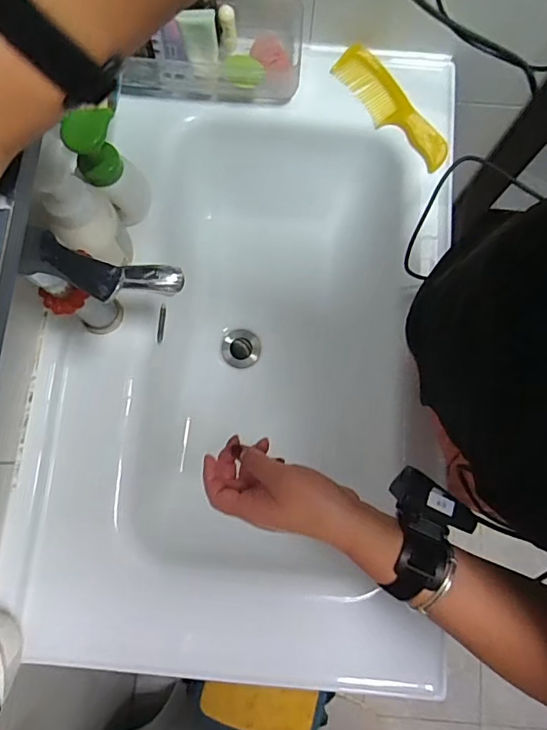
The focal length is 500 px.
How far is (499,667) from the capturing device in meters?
0.38

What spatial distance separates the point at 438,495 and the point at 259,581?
293 millimetres

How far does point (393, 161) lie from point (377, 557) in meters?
0.54

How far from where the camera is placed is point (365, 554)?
0.40m

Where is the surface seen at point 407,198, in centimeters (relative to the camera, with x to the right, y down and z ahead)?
(18.8, -23.4, 69.7)

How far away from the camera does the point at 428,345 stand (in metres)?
0.56

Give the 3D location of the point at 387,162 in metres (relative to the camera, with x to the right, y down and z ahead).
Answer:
(0.160, -0.284, 0.696)

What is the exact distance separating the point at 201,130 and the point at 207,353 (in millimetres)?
314

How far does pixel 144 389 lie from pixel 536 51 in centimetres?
76.5

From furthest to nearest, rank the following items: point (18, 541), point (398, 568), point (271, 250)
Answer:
point (271, 250) > point (18, 541) > point (398, 568)

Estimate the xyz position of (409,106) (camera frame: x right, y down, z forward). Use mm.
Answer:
(187, -354, 678)

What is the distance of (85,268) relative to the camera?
1.385 ft

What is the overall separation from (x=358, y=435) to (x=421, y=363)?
0.700 feet

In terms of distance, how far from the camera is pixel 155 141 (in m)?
0.68

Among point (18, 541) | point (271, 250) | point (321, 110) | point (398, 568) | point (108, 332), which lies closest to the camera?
point (398, 568)

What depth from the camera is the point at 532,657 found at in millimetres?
373

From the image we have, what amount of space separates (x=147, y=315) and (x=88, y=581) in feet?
1.07

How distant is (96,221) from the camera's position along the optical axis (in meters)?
0.52

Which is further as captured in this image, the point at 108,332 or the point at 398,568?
the point at 108,332

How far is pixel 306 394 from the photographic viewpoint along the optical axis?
75.8 centimetres

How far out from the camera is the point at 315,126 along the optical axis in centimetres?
70.2

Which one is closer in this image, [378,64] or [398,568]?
[398,568]

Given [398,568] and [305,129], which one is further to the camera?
[305,129]
